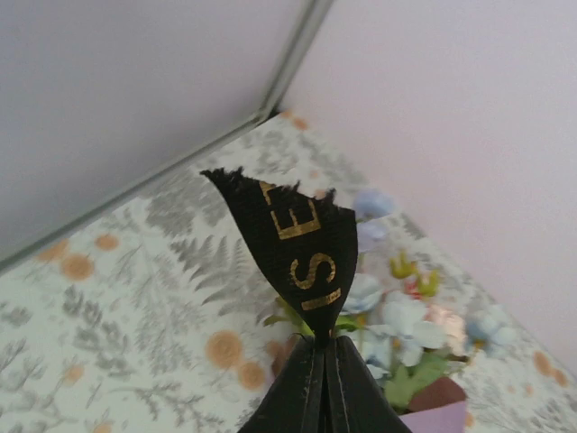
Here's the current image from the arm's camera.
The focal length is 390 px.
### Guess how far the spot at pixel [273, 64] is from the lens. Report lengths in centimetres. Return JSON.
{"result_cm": 59.3}

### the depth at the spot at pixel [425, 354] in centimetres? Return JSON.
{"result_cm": 37.2}

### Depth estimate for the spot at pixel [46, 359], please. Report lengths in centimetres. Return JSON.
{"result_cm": 36.9}

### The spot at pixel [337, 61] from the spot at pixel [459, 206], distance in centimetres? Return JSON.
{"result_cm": 29.1}

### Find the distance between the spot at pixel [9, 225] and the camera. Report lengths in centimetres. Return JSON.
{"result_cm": 39.9}

